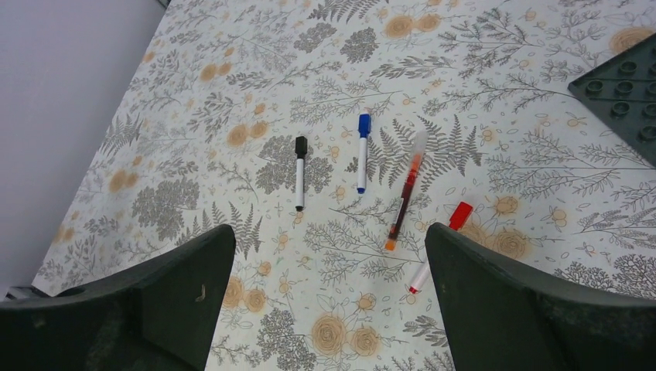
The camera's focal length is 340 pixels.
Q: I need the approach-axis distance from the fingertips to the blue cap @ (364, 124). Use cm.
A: About 25.0 centimetres.
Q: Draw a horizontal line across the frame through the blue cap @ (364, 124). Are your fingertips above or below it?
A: Below.
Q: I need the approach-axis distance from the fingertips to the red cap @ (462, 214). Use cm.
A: About 11.3 centimetres.
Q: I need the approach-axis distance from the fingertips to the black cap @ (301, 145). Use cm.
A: About 25.3 centimetres.
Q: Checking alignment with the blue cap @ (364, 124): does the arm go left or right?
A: Right.
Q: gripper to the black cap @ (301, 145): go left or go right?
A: Left.
